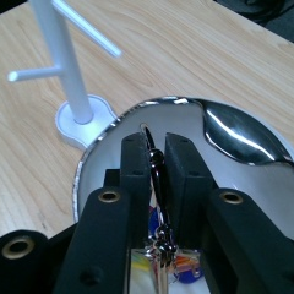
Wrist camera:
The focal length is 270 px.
3D dist the point at (x=93, y=106) to the steel bowl located at (x=253, y=159): 7.6 in
true distance the point at (x=114, y=210) to the point at (x=184, y=93): 9.8 in
Distance (the point at (x=200, y=164), the point at (x=272, y=245)): 1.3 in
the steel bowl located at (x=253, y=159) depth from viewpoint: 4.9 in
camera range to the point at (x=242, y=153): 4.9 in
the point at (x=93, y=106) z distance from camera: 11.0 in
range to the point at (x=184, y=93): 11.8 in
